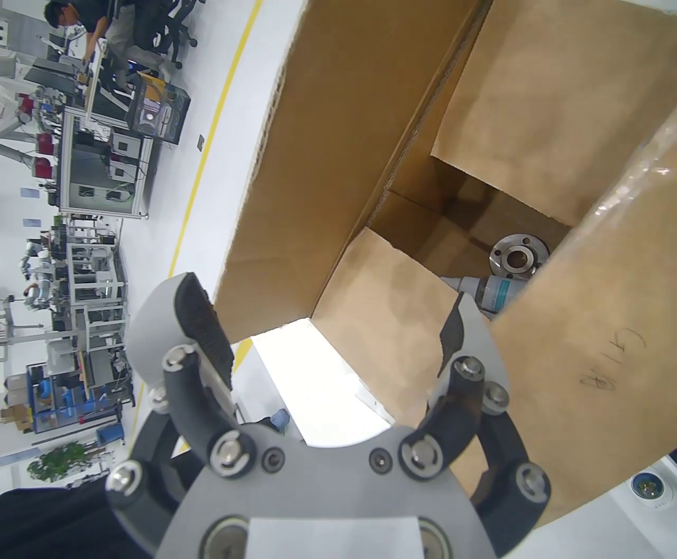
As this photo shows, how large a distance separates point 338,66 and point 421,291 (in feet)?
0.50

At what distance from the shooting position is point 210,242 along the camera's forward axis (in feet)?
6.81

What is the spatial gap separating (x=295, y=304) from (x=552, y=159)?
222 millimetres

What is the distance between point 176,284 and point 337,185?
0.12 meters

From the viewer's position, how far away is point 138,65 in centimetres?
242.4

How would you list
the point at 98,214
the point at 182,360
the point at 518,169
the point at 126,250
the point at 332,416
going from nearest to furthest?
the point at 182,360, the point at 518,169, the point at 332,416, the point at 98,214, the point at 126,250

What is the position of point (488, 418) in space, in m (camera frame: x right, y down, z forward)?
(0.051, 0.043, 0.078)

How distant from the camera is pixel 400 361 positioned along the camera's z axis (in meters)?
0.21

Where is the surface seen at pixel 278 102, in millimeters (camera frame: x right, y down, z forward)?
(-24, -85, 117)

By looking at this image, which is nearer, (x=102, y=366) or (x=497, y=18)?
(x=497, y=18)

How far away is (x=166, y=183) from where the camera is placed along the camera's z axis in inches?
104.84

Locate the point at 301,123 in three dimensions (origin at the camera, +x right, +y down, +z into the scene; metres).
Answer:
(-0.014, -0.083, 0.130)

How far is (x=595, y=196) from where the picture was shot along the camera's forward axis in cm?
14.1

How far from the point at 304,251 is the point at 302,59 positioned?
12.0cm

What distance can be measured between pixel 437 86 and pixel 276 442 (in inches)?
8.90

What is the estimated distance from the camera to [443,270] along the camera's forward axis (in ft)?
1.09

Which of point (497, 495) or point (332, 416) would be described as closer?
point (497, 495)

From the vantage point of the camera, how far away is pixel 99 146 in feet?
8.86

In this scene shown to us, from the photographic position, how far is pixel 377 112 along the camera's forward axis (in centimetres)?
15.3

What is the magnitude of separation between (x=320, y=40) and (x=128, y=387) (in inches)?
230.69

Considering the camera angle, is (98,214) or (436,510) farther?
(98,214)

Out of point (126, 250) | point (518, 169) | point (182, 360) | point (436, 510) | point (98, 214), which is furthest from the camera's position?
point (126, 250)

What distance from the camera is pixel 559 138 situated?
14.7cm
